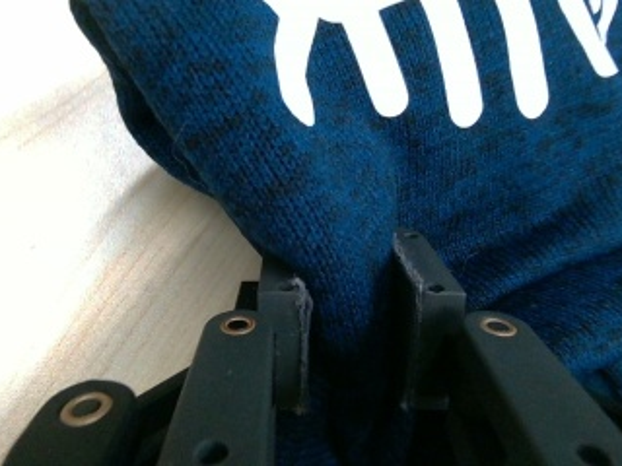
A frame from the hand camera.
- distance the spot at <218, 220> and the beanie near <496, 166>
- 0.075 meters
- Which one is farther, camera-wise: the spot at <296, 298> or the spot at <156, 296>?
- the spot at <156, 296>
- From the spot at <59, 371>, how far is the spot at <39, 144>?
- 0.058 meters
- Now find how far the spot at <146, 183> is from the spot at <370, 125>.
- 0.063 meters
